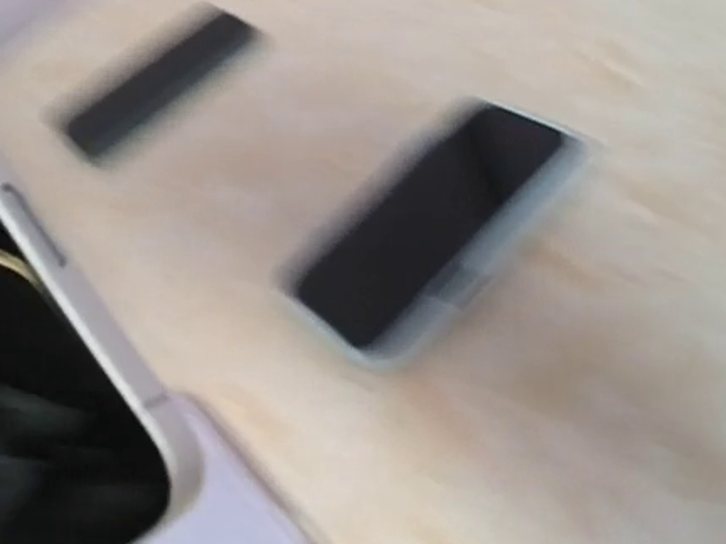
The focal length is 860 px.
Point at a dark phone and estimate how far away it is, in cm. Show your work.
Pixel: (145, 91)
Endpoints: (76, 145), (241, 20)
Size in pixels = √((241 - 76)² + (145 - 20)²) = 207 px
Real size ≈ 14.4 cm
Depth = focal length · real size / size in pixels = 860 · 14.4 / 207 = 59.8 cm
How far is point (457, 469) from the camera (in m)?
0.32
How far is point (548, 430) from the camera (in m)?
0.31
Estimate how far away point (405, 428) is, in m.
0.34
